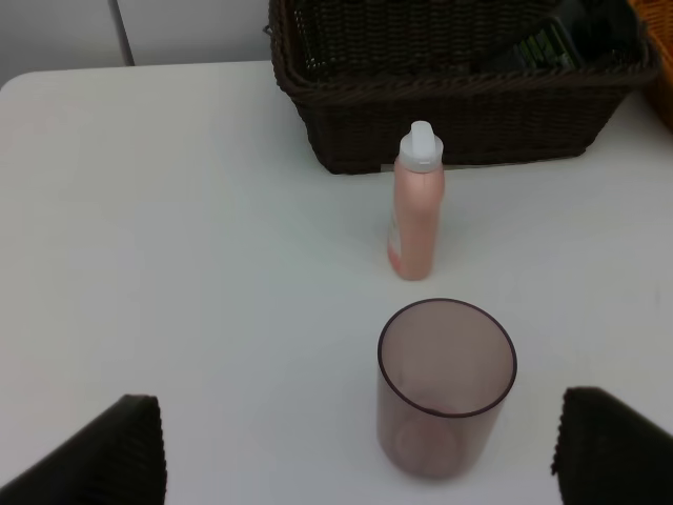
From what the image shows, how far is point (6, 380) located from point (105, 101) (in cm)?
29.8

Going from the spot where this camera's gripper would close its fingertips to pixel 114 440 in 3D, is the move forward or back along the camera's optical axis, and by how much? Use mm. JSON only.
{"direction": "back", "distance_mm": 24}

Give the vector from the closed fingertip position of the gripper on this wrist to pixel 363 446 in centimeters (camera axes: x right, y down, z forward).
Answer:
(1.0, 8.5, 26.5)

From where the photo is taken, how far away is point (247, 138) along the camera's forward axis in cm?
57.6

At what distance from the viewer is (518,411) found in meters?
0.405

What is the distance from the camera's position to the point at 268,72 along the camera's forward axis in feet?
2.106

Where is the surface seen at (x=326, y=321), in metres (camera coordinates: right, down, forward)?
(-0.011, 0.046, 0.448)

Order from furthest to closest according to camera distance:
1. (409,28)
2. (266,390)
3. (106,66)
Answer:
(106,66) > (409,28) > (266,390)

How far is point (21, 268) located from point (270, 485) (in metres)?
0.252

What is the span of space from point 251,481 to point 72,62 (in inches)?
19.69

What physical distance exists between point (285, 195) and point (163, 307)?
14.0 centimetres

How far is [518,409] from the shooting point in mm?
406

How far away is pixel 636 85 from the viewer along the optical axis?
47.9 centimetres

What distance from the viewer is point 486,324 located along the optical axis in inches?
13.14

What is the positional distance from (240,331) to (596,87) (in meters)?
0.315

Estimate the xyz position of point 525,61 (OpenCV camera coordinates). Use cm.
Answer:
(14.6, -15.6, 51.3)

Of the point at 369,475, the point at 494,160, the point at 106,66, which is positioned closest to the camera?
the point at 369,475

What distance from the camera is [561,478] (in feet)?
0.402

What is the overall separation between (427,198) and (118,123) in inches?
12.72

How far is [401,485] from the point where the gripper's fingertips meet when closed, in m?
0.272

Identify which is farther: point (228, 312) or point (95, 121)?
point (95, 121)

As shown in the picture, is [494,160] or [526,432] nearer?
[526,432]

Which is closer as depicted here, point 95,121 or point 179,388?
point 179,388

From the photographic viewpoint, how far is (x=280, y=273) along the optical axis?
0.476 metres

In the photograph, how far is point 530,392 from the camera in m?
0.413

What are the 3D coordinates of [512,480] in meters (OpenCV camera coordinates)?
(0.100, 0.131, 0.377)

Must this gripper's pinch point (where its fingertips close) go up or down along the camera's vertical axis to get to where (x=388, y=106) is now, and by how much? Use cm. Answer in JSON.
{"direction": "up", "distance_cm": 14.1}
